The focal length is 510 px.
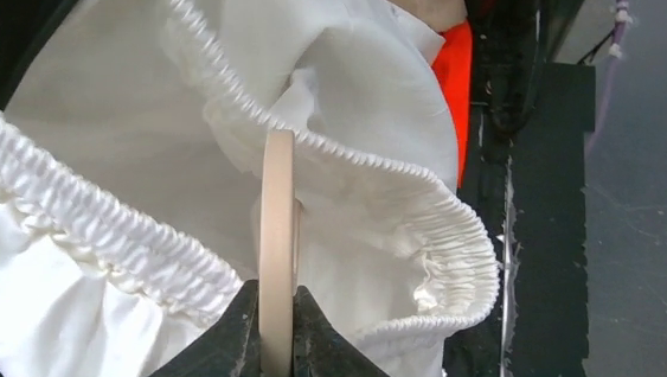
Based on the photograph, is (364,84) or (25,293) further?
(364,84)

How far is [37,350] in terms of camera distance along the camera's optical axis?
0.145 metres

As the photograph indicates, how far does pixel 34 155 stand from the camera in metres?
0.136

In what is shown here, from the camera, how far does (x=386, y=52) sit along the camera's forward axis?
0.240 m

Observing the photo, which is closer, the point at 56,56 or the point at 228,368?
the point at 228,368

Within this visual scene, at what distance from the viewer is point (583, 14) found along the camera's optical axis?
0.477 metres

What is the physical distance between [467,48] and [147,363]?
0.389 meters

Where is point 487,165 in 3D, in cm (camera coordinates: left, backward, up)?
(-12.1, -42.3, 1.7)

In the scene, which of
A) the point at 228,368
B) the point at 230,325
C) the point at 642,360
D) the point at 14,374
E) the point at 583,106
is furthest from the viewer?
the point at 583,106

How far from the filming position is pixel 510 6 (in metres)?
0.441

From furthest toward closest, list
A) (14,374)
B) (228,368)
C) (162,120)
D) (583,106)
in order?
1. (583,106)
2. (162,120)
3. (14,374)
4. (228,368)

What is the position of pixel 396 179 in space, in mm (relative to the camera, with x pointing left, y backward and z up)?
(-23, -193, 3)

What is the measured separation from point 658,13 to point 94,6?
0.481 metres

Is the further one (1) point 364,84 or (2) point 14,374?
(1) point 364,84

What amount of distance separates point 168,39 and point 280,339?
115 mm

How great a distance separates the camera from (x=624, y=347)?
356 mm

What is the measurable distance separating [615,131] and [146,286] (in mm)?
398

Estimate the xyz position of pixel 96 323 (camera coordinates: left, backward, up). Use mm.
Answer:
(75, -152, -42)

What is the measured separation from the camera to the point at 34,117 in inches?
6.67

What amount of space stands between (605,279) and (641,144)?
0.383ft

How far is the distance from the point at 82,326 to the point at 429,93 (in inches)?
7.31

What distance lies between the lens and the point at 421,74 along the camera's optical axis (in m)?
0.254

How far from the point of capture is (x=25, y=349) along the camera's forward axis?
0.144 metres
